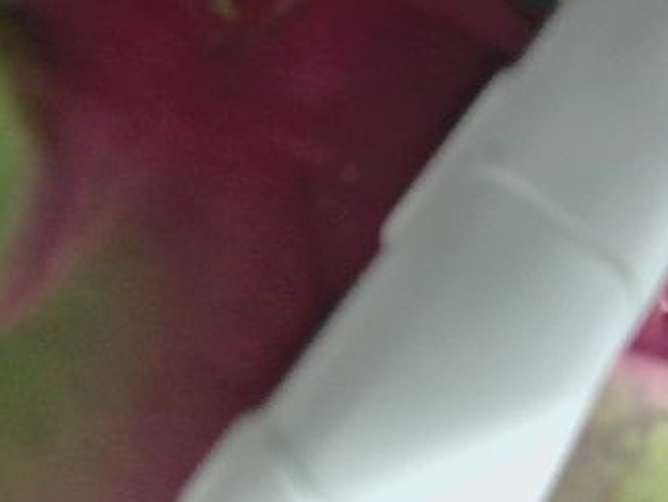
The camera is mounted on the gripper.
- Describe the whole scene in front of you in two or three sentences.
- A pale grey-white, ridged part runs diagonally across the right side of the view, very close to the camera. Behind it is a blurry deep pink-red surface with green patches on the left and a yellowish-green patch at the lower right. The whole image is out of focus, so it's hard to say for sure what the coloured surface is.
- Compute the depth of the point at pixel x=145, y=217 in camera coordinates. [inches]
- 3 inches.
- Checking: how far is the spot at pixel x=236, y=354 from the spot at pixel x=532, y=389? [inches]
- 1 inch.
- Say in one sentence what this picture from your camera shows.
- It shows a blurry close-up of a pale, ridged part crossing diagonally in front of a deep pink-red surface with green areas.
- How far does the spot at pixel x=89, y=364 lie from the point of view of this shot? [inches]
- 3 inches.
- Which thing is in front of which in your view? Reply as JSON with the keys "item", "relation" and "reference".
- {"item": "pale ridged part", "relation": "in front of", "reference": "pink-red and green surface"}
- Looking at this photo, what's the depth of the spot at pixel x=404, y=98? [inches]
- 3 inches.
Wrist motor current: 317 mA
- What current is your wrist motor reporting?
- My wrist motor is reporting 317 mA.
